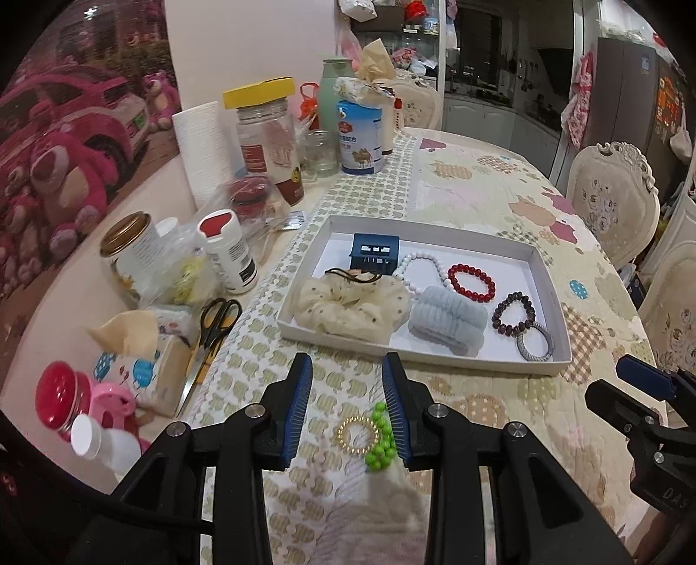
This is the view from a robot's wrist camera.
1. Find which of the cream scrunchie at <348, 307> and the yellow-lidded jar at <268, 139> lies farther from the camera.
In this photo, of the cream scrunchie at <348, 307> and the yellow-lidded jar at <268, 139>, the more distant one is the yellow-lidded jar.
2. I want the depth gap: how far behind the grey-blue scrunchie at <447, 324> is the paper towel roll at <202, 150>? Roughly is fine.
How much farther the paper towel roll at <202, 150> is than the grey-blue scrunchie at <447, 324> from the camera: 80 millimeters.
3. Give the depth of the tissue pack at <144, 370> relative to the camera. Roughly is fine.
The depth at the tissue pack at <144, 370> is 219 millimeters.
4. does the blue can at <360, 137> sit closer to the lens than the white tray at <513, 277> does
Write 1 for yes and 0 for no.
0
5. Depth of point <378, 83> minus depth of point <289, 517>? Roughly is fine.
The range offset of point <378, 83> beyond point <289, 517> is 235 millimeters.
6. Find the real distance, not the image one, between the cream scrunchie at <348, 307> and the tissue pack at <144, 370>. Roughly is fine.
The cream scrunchie at <348, 307> and the tissue pack at <144, 370> sit about 240 millimeters from each other.
